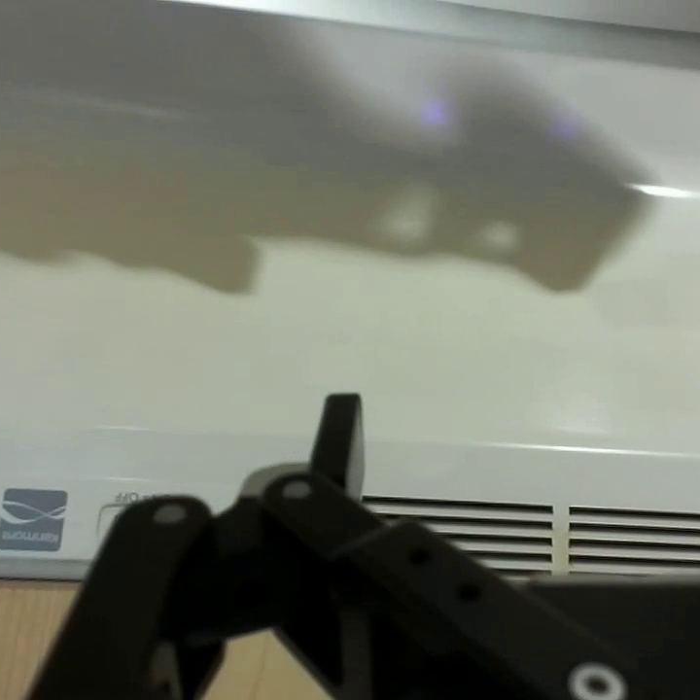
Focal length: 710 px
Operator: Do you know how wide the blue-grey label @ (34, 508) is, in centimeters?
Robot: It's about 2.3cm across.
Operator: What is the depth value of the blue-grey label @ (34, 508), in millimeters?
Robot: Depth: 275mm.
